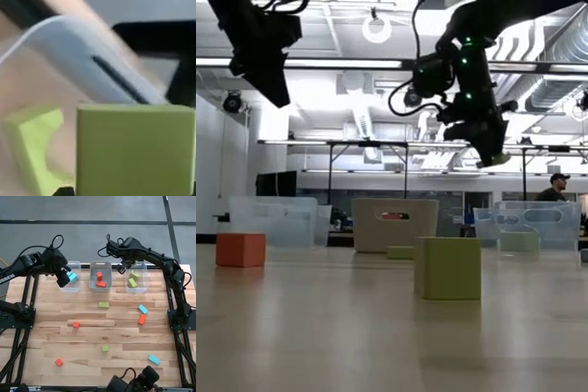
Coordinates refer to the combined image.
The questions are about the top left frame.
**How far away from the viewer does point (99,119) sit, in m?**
Estimated at 0.094m.

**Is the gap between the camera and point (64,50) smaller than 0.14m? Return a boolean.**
False

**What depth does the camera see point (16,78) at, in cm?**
Roughly 26.1cm from the viewpoint.

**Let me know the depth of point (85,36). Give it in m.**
About 0.220m.

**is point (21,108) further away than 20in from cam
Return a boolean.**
False

